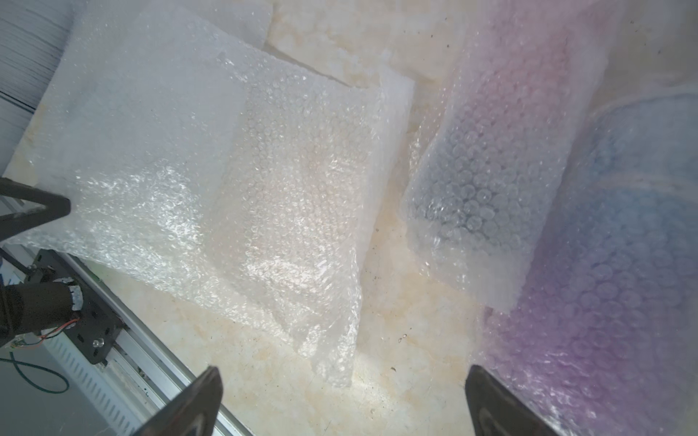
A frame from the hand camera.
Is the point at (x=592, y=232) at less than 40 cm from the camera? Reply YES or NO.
YES
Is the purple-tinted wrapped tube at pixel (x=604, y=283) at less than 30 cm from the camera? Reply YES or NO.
YES
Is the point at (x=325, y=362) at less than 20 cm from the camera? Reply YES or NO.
NO
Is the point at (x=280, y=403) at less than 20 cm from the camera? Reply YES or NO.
NO
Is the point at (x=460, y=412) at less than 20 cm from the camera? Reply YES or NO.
NO
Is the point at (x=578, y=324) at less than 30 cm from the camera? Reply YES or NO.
YES
